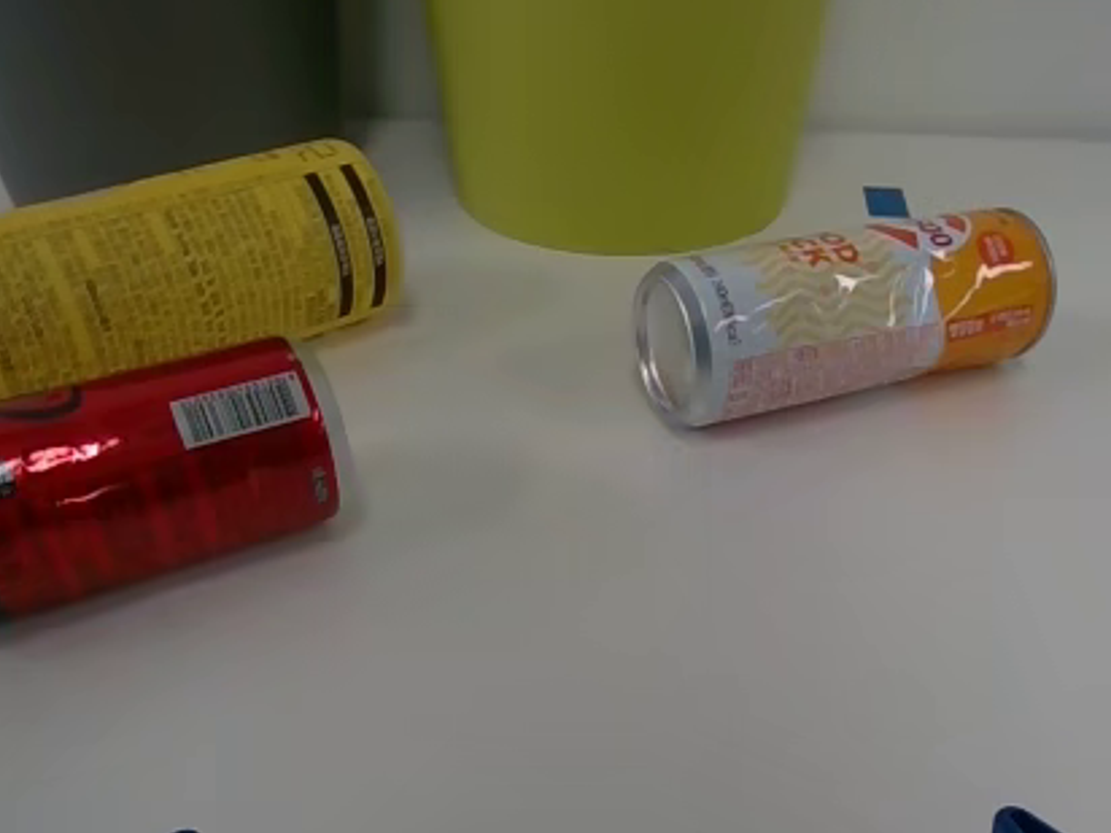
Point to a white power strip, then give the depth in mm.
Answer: Can't see any white power strip.
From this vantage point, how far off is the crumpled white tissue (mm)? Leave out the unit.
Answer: Can't see any crumpled white tissue.
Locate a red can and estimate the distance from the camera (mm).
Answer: (133, 481), 254 millimeters
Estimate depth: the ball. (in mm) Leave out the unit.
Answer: Can't see any ball.
